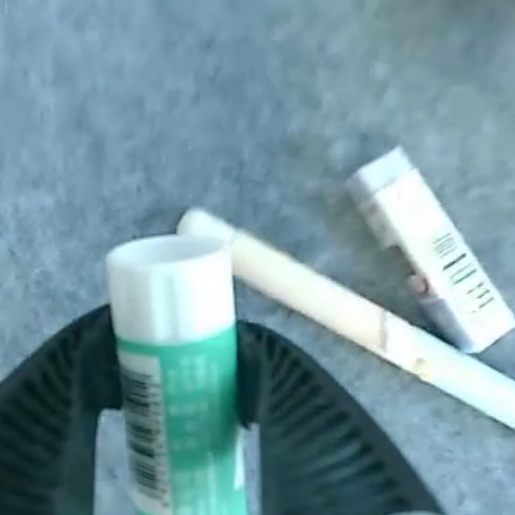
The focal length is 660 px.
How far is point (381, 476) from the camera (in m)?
0.085
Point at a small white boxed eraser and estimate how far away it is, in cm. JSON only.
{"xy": [431, 250], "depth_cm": 18.3}
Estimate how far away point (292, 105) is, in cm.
20.7
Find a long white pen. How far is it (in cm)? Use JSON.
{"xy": [402, 345], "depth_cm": 18.3}
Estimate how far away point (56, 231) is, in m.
0.191
